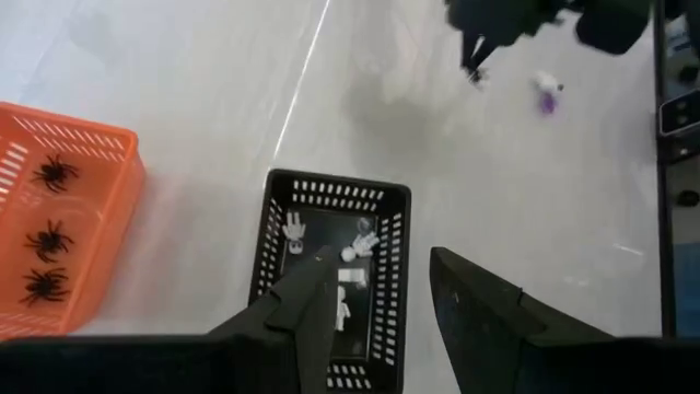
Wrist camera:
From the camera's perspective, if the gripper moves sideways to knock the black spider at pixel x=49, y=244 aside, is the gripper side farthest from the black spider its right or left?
right
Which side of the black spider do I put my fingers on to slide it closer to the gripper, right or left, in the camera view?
left
